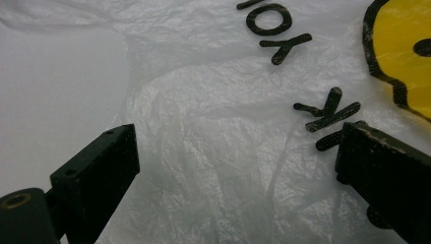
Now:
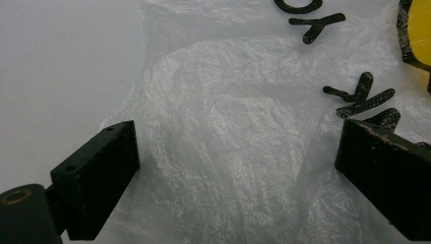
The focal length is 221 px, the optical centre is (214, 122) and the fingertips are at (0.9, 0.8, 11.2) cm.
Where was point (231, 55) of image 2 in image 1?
[206, 80]
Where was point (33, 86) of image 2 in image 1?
[29, 117]
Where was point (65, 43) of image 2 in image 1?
[58, 75]
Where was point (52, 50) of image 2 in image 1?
[46, 82]
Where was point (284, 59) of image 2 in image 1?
[255, 80]
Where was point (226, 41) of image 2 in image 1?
[201, 67]
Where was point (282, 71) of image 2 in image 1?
[254, 92]
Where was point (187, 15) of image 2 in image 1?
[166, 44]
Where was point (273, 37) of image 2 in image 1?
[244, 60]
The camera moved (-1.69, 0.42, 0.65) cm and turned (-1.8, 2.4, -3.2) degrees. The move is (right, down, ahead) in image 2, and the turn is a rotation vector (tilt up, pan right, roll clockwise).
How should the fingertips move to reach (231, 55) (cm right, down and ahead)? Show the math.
In image 1: (206, 80)
Lens distortion: small
With the camera's turn undone = (206, 80) rotated by (1.8, -2.4, 3.2) degrees = (199, 72)
Disparity in x = 199 - 231 = -32 px
Pixels from centre = 199 - 214 = -15 px
Depth = (focal length * move right - pixels from centre * move ahead) / disparity = (221 * (-1.69) - (-15) * 0.65) / (-32) = (-373.49 - (-9.75)) / (-32) = -363.74 / (-32) = 11.4 cm
Right of the camera = (x - centre x) * depth / focal length = (231 - 214) * 11.4 / 221 = 0.9 cm
Down from the camera = (y - centre y) * depth / focal length = (55 - 122) * 11.4 / 221 = -3.5 cm
From the fingertips = (right, down, depth) - fingertips = (0.9, -3.5, 11.4) - (0.9, 0.8, 11.2) = (0.0, -4.3, 0.2) cm
Would the fingertips close on that exact spot? no
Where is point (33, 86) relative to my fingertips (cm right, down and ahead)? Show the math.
In image 1: (29, 117)
Lens distortion: small
With the camera's turn undone = (29, 117) rotated by (1.8, -2.4, 3.2) degrees = (13, 99)
Disparity in x = 13 - 33 = -20 px
Pixels from centre = 13 - 214 = -201 px
Depth = (focal length * move right - pixels from centre * move ahead) / disparity = (221 * (-1.69) - (-201) * 0.65) / (-20) = (-373.49 - (-130.65)) / (-20) = -242.84 / (-20) = 12.1 cm
Right of the camera = (x - centre x) * depth / focal length = (33 - 214) * 12.1 / 221 = -9.9 cm
Down from the camera = (y - centre y) * depth / focal length = (86 - 122) * 12.1 / 221 = -2.0 cm
From the fingertips = (right, down, depth) - fingertips = (-9.9, -2.0, 12.1) - (0.9, 0.8, 11.2) = (-10.8, -2.8, 0.9) cm
Would the fingertips close on that exact spot? no
